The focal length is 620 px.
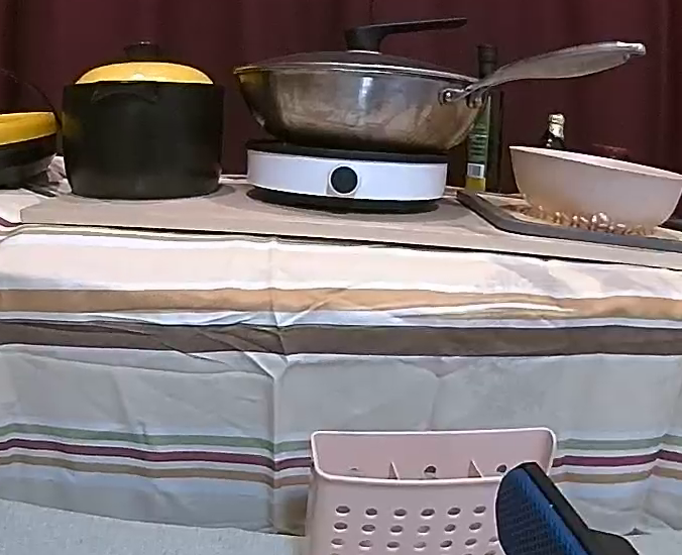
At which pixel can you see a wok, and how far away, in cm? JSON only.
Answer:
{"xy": [363, 101], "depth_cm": 64.0}

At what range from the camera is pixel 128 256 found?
0.593 meters

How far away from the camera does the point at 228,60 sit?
1021 mm

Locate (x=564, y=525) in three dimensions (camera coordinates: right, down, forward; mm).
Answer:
(39, 41, 96)

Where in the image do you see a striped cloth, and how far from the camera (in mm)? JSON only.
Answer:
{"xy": [293, 342], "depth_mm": 577}

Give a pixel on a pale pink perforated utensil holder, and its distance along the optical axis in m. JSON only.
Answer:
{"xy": [418, 536], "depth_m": 0.390}

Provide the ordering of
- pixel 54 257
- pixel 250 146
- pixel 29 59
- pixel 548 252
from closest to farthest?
pixel 54 257
pixel 548 252
pixel 250 146
pixel 29 59

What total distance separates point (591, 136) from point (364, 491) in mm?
911

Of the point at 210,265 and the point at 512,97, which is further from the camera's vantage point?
the point at 512,97

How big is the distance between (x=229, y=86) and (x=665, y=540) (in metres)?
0.913

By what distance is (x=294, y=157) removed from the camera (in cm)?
67.9

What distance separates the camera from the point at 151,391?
1.930 feet

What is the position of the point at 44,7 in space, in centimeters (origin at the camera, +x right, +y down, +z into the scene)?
(-50.5, -48.8, 93.8)

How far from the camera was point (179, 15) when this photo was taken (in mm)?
1004

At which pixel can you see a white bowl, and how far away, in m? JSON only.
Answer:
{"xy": [593, 186], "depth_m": 0.641}

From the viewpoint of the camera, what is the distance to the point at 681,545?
0.515 m

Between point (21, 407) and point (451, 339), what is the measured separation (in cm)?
45.0

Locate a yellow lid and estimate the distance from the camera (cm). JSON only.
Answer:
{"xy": [144, 73], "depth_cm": 68.4}

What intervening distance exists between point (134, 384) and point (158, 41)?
2.262ft

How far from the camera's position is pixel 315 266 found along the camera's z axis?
0.602m

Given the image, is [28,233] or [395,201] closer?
[28,233]

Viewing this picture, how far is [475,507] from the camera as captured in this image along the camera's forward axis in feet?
1.279
